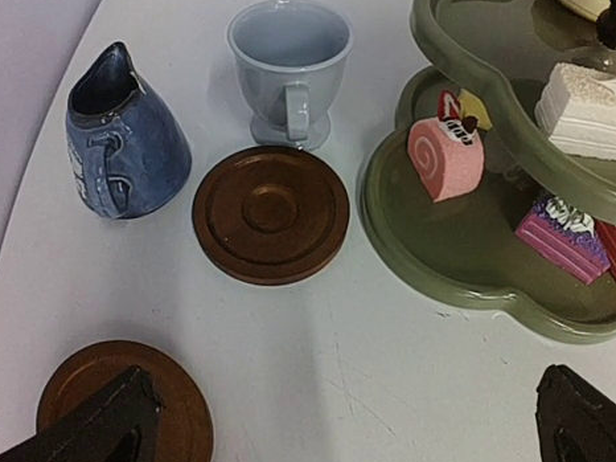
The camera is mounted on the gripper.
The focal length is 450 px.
1. I'm curious how wide the brown saucer seen at (x=271, y=207) is.
approx. 0.107 m
2. Determine whether the dark-blue cup seen at (x=130, y=152) or the pink roll seen at (x=447, y=154) is closer to the camera.
the dark-blue cup
